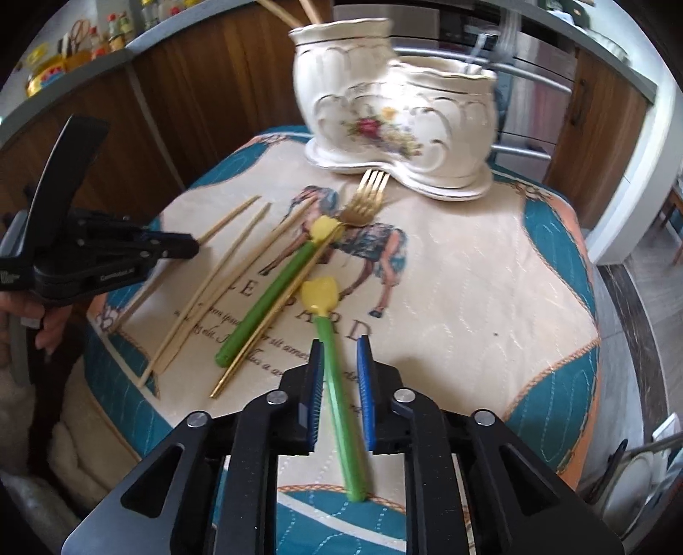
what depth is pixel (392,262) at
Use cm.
17.8
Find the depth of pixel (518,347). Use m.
0.131
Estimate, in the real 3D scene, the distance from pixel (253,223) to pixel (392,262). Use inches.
4.9
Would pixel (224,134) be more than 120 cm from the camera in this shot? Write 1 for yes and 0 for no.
0
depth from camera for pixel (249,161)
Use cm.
27.8
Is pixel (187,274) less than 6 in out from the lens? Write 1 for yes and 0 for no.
0
